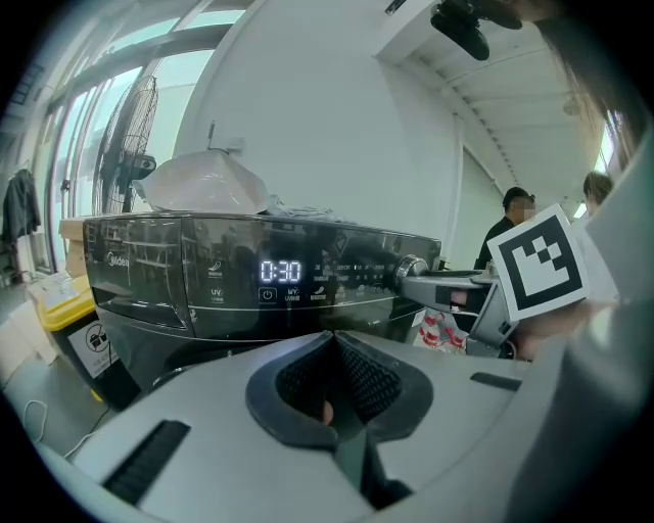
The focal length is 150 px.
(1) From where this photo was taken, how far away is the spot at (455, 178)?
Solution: That's 51.6 in.
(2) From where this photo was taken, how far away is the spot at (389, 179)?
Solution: That's 40.0 in.
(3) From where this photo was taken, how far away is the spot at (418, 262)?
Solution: That's 7.8 in.
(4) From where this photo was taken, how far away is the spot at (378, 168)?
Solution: That's 37.8 in.
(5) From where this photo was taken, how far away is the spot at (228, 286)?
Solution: That's 5.2 in.
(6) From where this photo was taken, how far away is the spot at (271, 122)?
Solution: That's 25.8 in.
